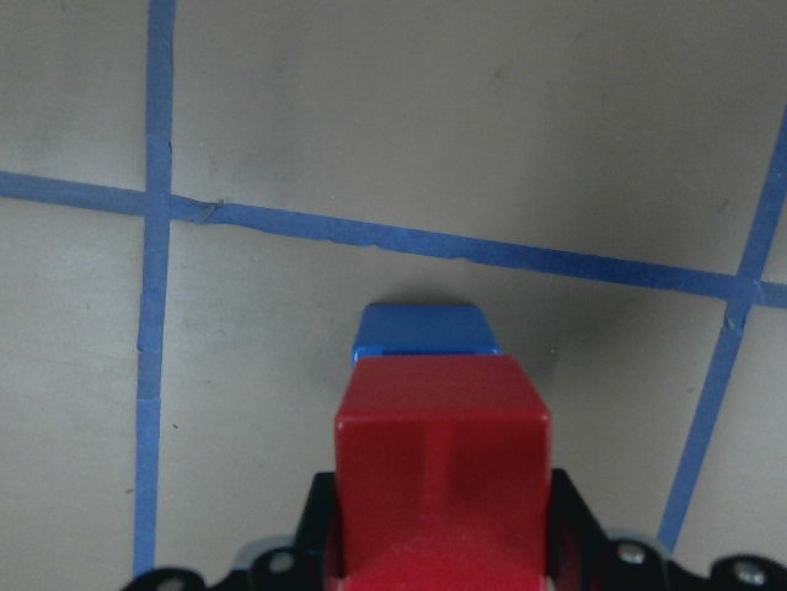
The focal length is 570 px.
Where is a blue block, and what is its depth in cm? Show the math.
Location: (424, 331)
Edge pixels: (357, 334), (490, 325)
Size in the image = √((490 - 357)² + (334 - 325)²) = 133 px
Actual size ≈ 4.9 cm
Depth = focal length · actual size / size in the image = 570 · 4.9 / 133 = 21.0 cm
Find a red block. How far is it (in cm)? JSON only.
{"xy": [442, 450], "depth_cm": 13.0}
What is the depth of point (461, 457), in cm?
13.0
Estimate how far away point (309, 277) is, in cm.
23.1
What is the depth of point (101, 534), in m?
0.263
